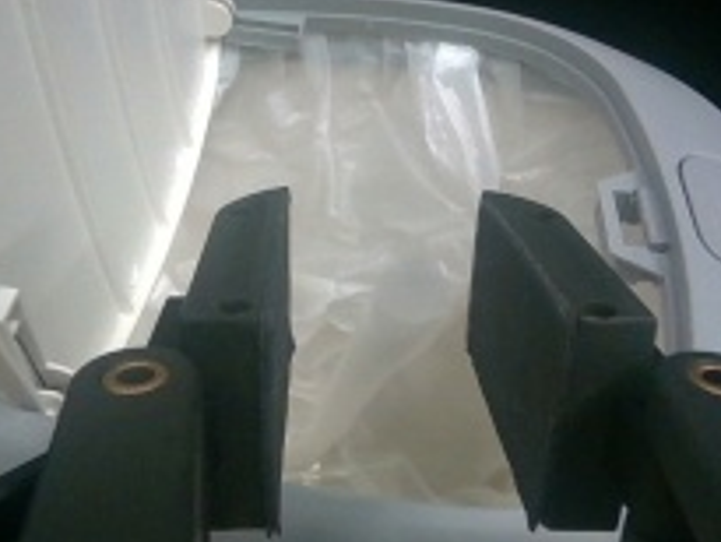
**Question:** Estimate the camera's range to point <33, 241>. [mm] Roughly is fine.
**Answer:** 128

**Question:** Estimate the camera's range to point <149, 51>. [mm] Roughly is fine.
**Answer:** 190

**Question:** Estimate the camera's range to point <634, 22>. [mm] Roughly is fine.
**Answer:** 1283

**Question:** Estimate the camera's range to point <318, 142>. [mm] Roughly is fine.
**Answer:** 279

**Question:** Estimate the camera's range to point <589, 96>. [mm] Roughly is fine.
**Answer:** 237

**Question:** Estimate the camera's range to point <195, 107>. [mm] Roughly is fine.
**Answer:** 232

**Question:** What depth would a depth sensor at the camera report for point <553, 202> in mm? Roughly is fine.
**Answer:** 259

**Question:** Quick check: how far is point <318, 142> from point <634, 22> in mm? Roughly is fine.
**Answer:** 1168

